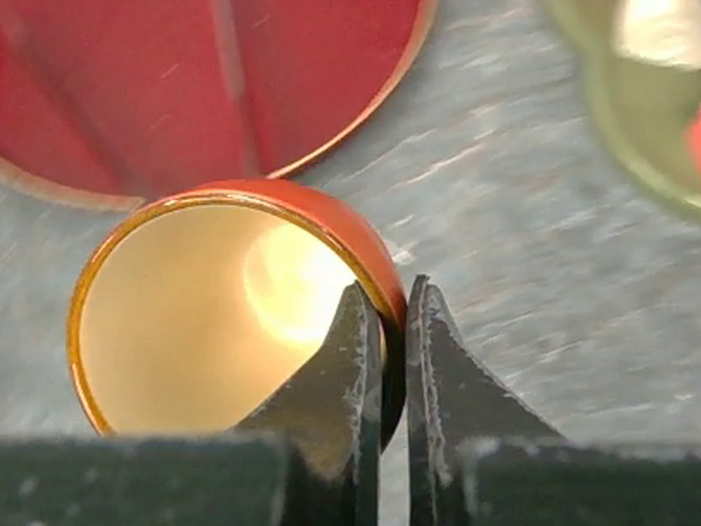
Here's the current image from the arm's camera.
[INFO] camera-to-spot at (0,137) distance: 42.2 cm
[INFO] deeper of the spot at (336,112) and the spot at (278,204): The spot at (336,112)
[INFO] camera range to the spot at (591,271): 37.8 cm
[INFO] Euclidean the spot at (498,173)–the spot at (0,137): 27.6 cm
